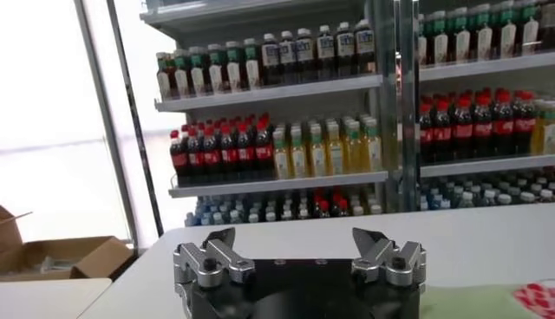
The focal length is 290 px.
<question>Tell me which of point (427, 137) and point (242, 34) sits nearer to the lens.</question>
<answer>Point (427, 137) is the nearer one.</answer>
<question>Does point (172, 186) sit beyond the 36 inches mark from the camera? Reply YES or NO.</question>
<answer>YES</answer>
<question>Is point (238, 12) farther from the camera than point (70, 230), or is it the other way around?</question>
<answer>Point (70, 230) is the farther one.</answer>
<question>Tell me the distance from the viewpoint to point (185, 55).</question>
<answer>Roughly 44.1 inches from the viewpoint.</answer>
<question>What's the camera's distance to point (180, 16)?</question>
<answer>43.8 inches or so.</answer>
<question>How far apart, point to point, are point (242, 34) and point (185, 55)?</question>
<answer>14.6 inches or so.</answer>
<question>What's the as-the-crow-flies distance from point (238, 12) to point (70, 230)?</question>
<answer>Around 78.0 inches.</answer>
